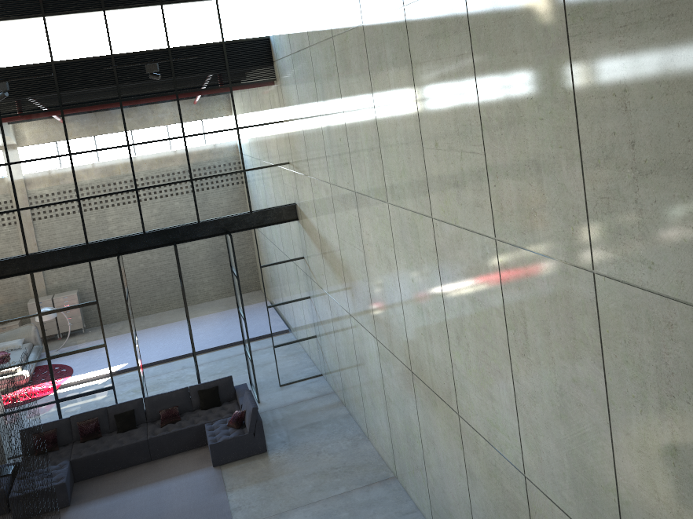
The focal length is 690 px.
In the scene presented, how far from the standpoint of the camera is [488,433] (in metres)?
7.37

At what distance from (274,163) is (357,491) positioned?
21.6 feet

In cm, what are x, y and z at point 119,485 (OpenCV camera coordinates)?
(-384, 378, 1238)

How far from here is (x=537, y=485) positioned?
656 centimetres

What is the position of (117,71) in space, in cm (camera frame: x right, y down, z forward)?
(-446, -365, 1310)

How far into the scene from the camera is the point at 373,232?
9.71 metres

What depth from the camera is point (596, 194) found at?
15.2ft

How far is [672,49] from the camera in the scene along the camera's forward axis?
3.66m

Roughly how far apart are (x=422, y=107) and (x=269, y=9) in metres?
7.45

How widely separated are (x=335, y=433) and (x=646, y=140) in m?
9.89

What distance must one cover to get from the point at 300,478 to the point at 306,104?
6234mm

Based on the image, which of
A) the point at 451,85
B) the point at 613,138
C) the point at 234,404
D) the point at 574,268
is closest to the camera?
the point at 613,138

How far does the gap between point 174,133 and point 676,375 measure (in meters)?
11.3

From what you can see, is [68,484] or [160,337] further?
[160,337]

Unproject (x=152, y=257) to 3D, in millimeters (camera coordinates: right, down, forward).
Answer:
(-6054, -97, 21751)

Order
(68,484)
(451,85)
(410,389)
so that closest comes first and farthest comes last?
(451,85) < (410,389) < (68,484)

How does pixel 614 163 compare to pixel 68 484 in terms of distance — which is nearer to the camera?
pixel 614 163

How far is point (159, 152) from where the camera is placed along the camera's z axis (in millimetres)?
13628

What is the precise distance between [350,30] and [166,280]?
14.9 meters

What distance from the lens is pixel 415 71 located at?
707 centimetres

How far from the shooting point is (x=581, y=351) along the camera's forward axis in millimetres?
5302

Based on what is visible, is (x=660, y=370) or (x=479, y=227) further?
(x=479, y=227)

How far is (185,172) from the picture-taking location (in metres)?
13.9
